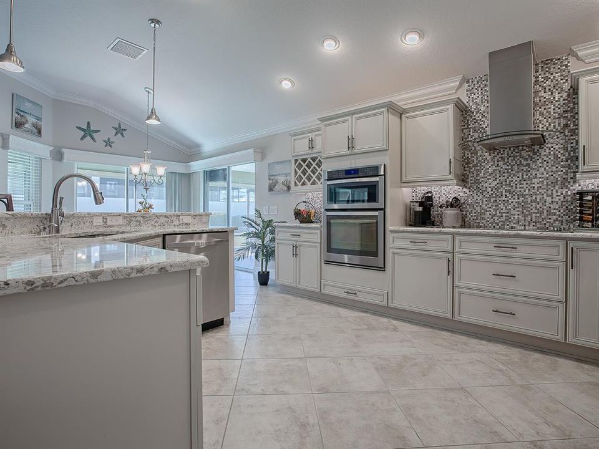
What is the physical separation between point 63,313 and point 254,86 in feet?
14.0

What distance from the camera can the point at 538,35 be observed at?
2.78 metres

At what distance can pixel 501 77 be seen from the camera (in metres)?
2.99

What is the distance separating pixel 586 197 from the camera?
2699 mm

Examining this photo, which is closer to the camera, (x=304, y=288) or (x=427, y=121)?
(x=427, y=121)

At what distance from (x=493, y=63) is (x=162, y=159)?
606 cm

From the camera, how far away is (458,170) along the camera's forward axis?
335 centimetres

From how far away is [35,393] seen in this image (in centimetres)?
67

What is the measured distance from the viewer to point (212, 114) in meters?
5.50

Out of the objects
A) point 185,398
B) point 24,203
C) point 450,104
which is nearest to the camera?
point 185,398

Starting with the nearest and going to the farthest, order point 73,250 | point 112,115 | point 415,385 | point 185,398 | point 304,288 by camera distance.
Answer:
1. point 185,398
2. point 73,250
3. point 415,385
4. point 304,288
5. point 112,115

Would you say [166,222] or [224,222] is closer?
[166,222]

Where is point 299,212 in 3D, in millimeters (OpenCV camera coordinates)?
(4, -164, 4410)

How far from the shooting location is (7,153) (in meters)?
4.55

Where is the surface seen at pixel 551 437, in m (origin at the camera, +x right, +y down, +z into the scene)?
(1.19, 1.01, 1.55)

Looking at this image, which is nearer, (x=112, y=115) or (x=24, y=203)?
(x=24, y=203)

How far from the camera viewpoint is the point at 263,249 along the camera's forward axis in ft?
16.0

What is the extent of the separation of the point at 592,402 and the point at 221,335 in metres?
2.53

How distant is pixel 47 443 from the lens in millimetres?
693

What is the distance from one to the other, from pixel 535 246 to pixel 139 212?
341 cm

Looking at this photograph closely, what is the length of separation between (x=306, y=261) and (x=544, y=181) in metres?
2.54

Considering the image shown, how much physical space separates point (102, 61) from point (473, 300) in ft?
17.7

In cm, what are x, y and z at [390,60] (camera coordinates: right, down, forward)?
(95, -173, 343)
